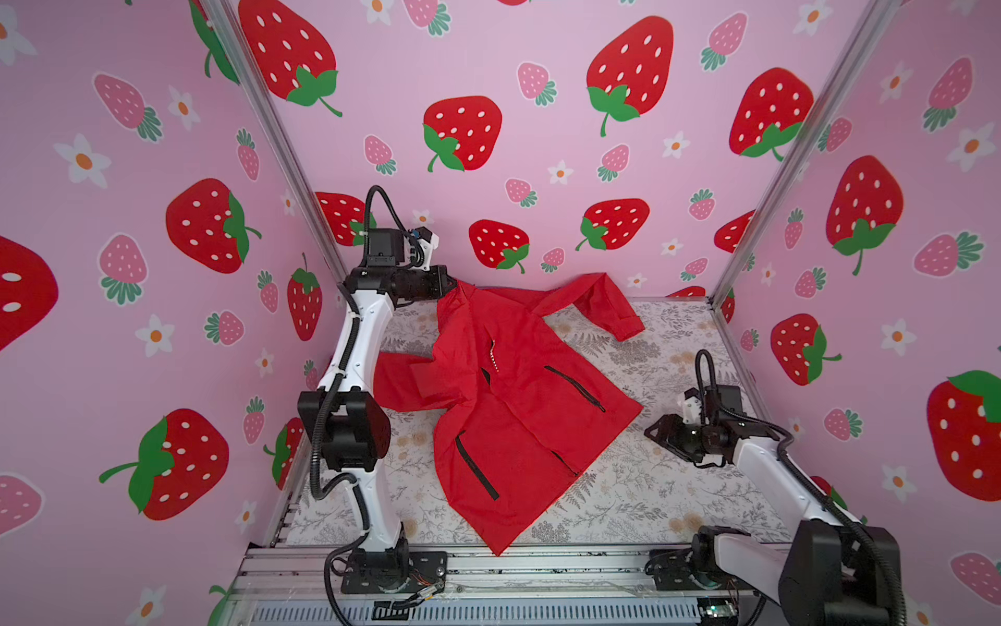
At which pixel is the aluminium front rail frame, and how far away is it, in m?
(594, 585), 0.740 m
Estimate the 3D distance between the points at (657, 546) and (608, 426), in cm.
27.4
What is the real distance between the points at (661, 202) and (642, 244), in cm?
13.3
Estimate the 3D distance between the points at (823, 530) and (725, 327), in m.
0.91
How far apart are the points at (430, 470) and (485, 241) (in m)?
0.64
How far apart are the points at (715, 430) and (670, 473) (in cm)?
28.6
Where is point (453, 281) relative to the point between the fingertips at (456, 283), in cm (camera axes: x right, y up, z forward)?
-0.4, 0.0, -1.5
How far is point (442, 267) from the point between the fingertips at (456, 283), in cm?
10.3
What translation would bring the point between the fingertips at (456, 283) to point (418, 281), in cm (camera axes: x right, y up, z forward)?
-5.5, -1.4, -12.2
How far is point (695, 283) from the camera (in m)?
1.22
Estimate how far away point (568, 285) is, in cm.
117.5
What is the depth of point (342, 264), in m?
1.14
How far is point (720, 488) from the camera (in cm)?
85.7
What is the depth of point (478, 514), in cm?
81.6
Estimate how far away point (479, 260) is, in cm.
115.6
